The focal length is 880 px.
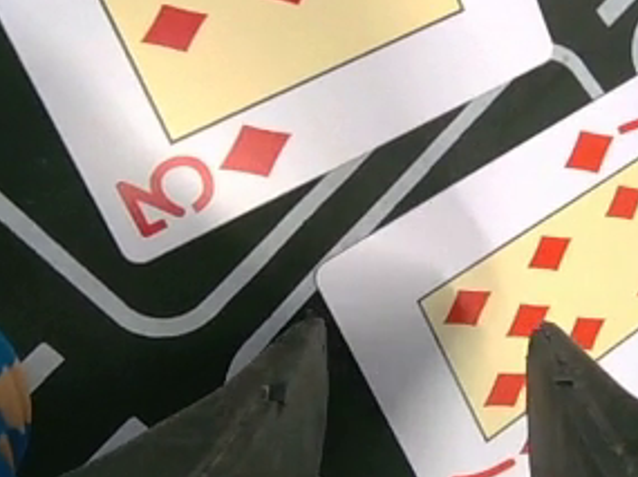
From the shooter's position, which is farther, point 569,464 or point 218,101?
point 218,101

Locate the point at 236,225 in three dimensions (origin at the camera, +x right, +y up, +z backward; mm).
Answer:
(-13, 2, -149)

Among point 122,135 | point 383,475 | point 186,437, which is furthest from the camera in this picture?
point 383,475

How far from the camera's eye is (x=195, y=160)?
0.146 meters

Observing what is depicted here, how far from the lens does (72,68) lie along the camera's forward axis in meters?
0.138

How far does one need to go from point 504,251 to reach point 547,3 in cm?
4.8

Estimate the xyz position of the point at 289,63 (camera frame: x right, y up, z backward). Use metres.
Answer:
(-0.005, 0.029, -0.149)

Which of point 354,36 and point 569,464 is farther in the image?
point 354,36

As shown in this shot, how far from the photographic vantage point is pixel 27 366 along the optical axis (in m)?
0.141

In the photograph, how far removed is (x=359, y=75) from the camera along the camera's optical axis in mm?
153

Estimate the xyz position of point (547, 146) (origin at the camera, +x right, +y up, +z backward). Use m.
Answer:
(0.044, 0.018, -0.167)

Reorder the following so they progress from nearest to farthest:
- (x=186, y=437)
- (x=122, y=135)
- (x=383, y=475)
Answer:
(x=186, y=437), (x=122, y=135), (x=383, y=475)

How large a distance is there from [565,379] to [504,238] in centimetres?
5.5

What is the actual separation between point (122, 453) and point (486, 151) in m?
0.095

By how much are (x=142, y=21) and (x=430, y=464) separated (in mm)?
94

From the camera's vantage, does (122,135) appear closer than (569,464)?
No

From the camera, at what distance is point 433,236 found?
16.1 cm

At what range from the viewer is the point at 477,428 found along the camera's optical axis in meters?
0.168

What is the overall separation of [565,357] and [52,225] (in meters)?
0.080

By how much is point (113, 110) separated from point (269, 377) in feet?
0.169

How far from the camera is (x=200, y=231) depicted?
0.482 ft

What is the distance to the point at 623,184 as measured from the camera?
0.174 meters

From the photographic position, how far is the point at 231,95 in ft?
0.481
